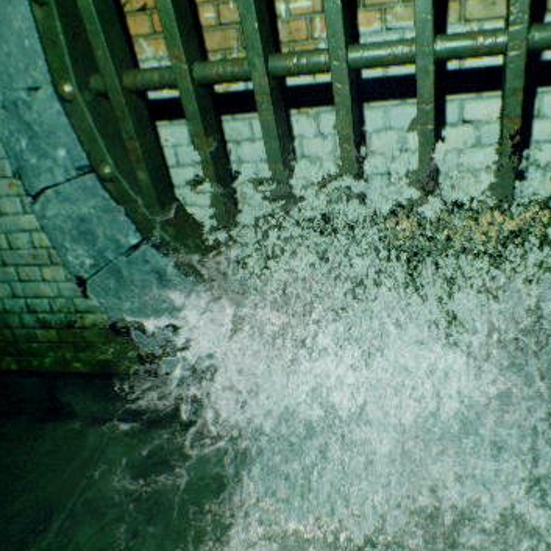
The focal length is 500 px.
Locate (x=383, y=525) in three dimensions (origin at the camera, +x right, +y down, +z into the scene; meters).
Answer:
(0.47, 1.10, 2.03)

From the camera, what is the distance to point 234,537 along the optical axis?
7.12ft

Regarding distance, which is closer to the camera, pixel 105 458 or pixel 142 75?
pixel 142 75

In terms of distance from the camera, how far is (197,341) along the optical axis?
8.00ft

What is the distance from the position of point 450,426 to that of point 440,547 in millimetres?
507

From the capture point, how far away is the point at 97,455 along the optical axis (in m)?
2.75

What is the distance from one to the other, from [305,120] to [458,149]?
0.68 metres

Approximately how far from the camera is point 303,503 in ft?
7.29

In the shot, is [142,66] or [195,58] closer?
[195,58]

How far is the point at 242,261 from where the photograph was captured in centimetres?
242

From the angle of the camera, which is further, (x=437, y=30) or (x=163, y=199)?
(x=163, y=199)

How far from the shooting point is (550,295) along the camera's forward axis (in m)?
1.98

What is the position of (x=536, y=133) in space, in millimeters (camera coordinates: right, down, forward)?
(1079, -582, 2005)

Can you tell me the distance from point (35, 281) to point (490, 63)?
102 inches

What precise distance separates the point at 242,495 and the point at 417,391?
98 centimetres

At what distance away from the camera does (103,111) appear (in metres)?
2.27

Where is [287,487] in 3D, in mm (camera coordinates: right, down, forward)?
(62, 1019, 2304)

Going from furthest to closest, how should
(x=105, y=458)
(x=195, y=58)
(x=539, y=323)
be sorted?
(x=105, y=458)
(x=195, y=58)
(x=539, y=323)

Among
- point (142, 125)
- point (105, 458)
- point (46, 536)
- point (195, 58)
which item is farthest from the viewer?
point (105, 458)

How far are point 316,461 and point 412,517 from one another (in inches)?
21.4

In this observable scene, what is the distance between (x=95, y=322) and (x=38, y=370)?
57 cm

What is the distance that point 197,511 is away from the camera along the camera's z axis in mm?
2332

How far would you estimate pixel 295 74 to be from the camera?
195 centimetres
